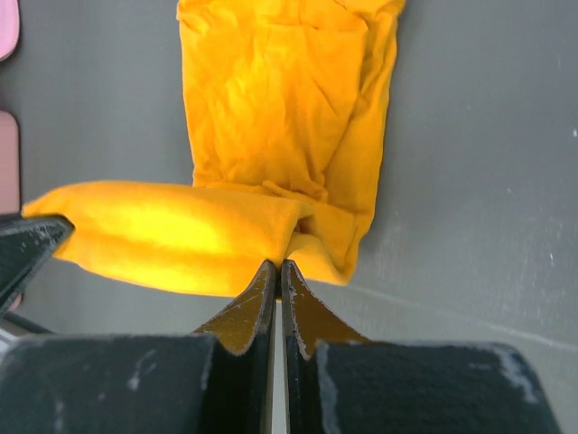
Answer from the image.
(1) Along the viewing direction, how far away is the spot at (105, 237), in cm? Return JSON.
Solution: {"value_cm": 18.9}
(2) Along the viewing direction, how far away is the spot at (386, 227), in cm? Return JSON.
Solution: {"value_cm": 29.0}
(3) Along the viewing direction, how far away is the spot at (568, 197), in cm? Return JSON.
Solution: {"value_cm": 23.7}
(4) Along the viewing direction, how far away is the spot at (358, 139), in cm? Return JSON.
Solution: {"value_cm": 28.0}
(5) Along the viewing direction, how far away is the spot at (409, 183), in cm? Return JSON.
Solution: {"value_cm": 27.9}
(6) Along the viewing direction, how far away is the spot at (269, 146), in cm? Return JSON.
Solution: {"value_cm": 30.3}
